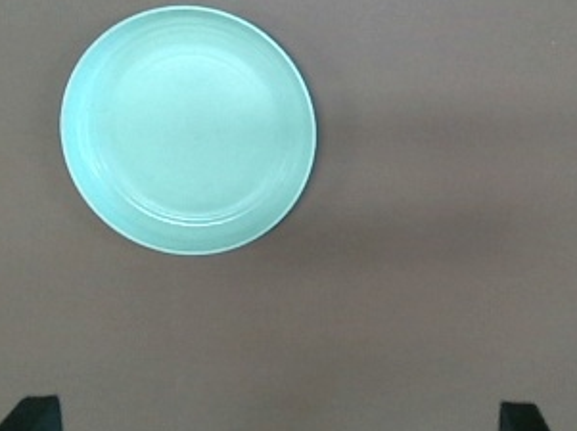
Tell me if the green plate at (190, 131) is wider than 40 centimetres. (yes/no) No.
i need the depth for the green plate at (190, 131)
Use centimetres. Its depth is about 60.1 centimetres.
